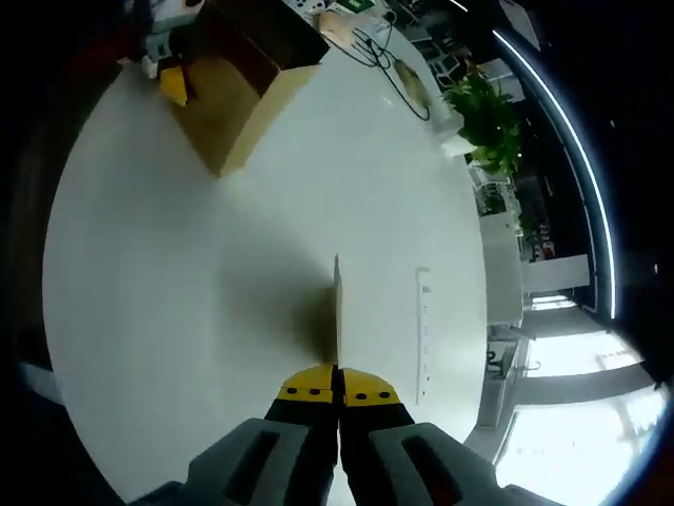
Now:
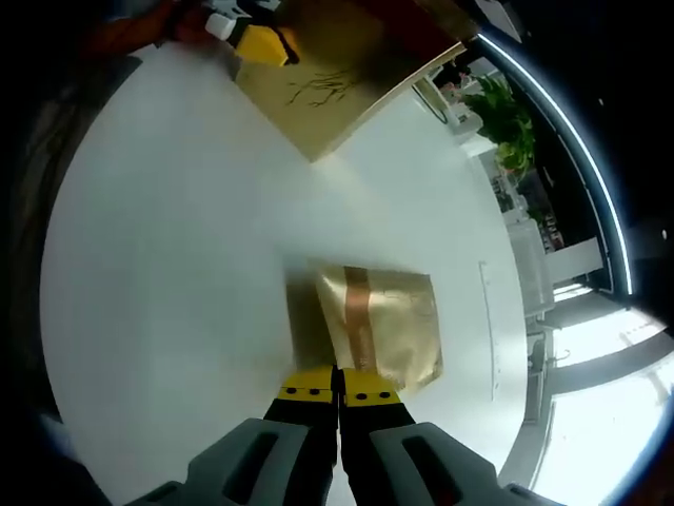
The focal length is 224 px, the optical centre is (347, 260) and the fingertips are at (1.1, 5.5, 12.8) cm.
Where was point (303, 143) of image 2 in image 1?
[213, 162]
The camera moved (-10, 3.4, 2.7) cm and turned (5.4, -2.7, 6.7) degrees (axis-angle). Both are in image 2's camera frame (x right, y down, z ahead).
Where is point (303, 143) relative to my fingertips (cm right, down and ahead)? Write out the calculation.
Same point in image 1: (213, 162)
Lens distortion: too large to triangulate
Estimated depth ≈ 16.5 cm
Right of the camera ≈ -3.6 cm
Down from the camera ≈ -9.6 cm
From the fingertips = (right, down, depth) - fingertips = (-3.6, -9.6, 16.5) - (1.1, 5.5, 12.8) = (-4.7, -15.1, 3.7) cm
Is that point where the fingertips would close? no
